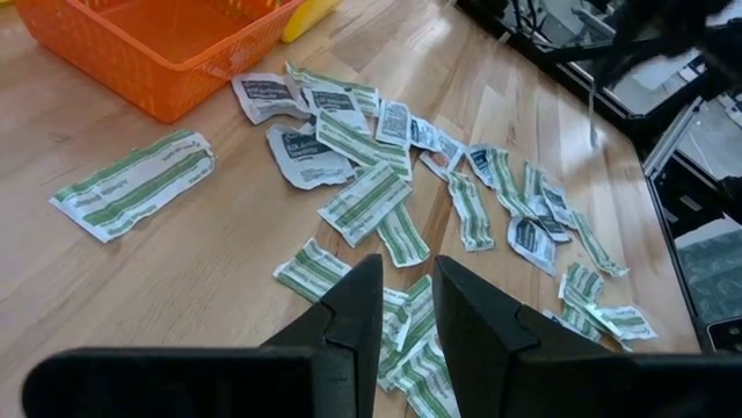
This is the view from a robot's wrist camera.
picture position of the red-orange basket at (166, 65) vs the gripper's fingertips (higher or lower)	Higher
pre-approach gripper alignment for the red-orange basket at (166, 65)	Left 111 mm, then up 60 mm
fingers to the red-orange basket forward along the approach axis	97 mm
